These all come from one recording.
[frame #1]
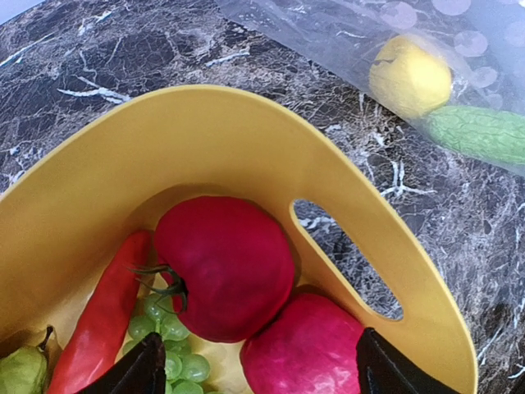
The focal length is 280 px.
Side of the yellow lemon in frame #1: right.
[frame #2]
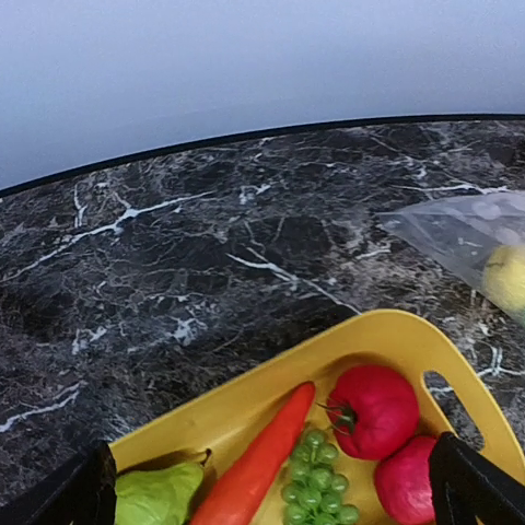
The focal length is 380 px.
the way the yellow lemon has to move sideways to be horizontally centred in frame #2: left.
